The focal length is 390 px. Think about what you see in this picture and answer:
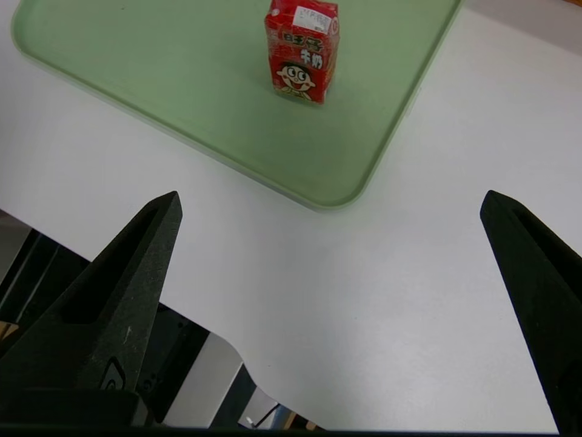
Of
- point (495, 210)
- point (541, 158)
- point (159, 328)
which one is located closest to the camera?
point (495, 210)

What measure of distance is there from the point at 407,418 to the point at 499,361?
0.301ft

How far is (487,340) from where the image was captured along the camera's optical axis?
0.33 meters

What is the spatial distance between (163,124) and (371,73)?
0.648 ft

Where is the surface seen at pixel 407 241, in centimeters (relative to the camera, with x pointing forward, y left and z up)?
(34.3, -10.2, -2.1)

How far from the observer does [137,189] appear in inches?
14.63

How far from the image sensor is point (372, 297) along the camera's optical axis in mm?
343

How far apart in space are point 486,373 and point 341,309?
0.13 meters

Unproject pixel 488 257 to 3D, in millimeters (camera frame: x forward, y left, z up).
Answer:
(335, -170, -34)

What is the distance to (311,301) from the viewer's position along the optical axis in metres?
0.35

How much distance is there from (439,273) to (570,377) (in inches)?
10.76

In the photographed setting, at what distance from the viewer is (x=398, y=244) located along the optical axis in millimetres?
344

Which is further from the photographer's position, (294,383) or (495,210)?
(294,383)

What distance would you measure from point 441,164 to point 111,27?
34.0 centimetres

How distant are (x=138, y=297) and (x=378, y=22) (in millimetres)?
353

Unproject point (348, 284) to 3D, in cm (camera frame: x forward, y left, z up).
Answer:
(34.5, -5.0, -5.8)

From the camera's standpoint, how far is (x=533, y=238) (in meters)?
0.09

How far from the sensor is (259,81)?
0.37 metres

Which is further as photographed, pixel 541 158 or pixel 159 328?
pixel 159 328

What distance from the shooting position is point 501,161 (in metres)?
0.34

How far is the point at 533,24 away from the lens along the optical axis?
348 mm

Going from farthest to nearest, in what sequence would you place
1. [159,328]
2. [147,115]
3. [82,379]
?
[159,328], [147,115], [82,379]

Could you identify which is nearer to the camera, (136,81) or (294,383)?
(294,383)
